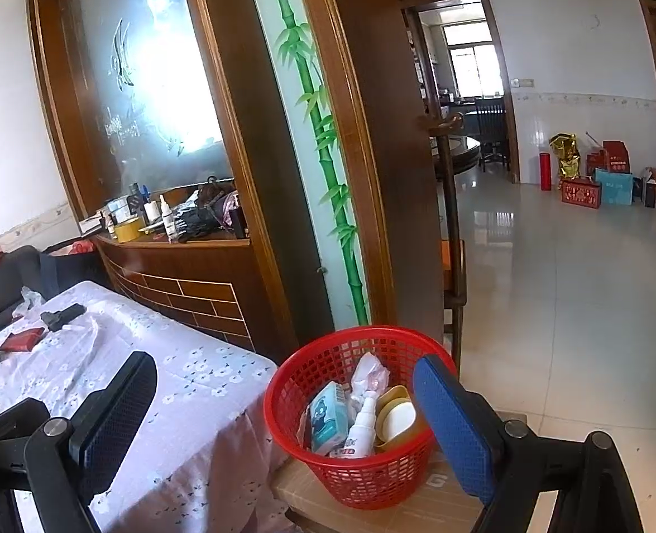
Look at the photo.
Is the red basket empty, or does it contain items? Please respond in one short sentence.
The red basket contains several items.

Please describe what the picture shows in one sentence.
The picture shows a home interior viewed between black gripper jaws, with a red plastic basket of assorted items beside a surface covered in floral fabric, a dark wooden partition with decorated glass, and a tiled floor extending toward another room.

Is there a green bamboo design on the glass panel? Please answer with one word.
Yes

The blue tissue pack near <328, 413>: less than 22 centimetres from camera? Write 1 for yes and 0 for no.
0

